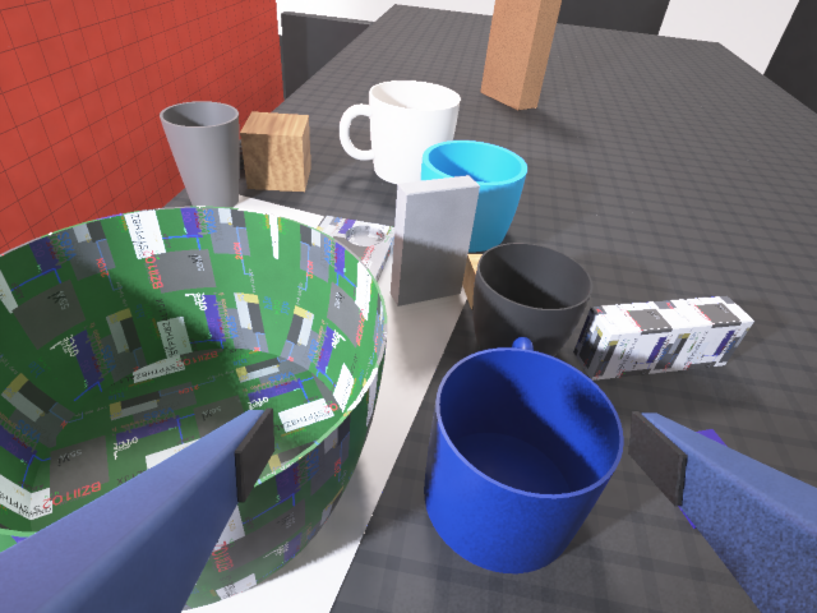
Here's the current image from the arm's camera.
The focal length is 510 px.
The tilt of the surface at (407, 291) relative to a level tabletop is 90 deg.
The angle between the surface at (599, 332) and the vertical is 0 deg.
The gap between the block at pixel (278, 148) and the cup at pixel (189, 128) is 1 cm.
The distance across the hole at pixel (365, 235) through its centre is 3 cm.
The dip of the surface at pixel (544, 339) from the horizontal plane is 84 deg.
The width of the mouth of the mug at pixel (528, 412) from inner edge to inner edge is 8 cm.
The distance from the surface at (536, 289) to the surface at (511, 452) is 13 cm.
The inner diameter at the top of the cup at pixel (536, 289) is 7 cm.
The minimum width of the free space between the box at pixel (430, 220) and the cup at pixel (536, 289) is 3 cm.
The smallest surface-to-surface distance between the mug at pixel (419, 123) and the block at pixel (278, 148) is 3 cm.
